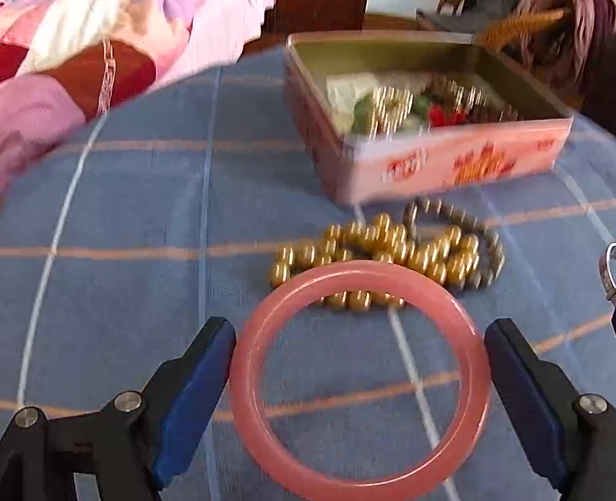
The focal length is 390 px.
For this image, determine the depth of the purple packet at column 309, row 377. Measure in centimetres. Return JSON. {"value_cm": null}
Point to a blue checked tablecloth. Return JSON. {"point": [115, 290]}
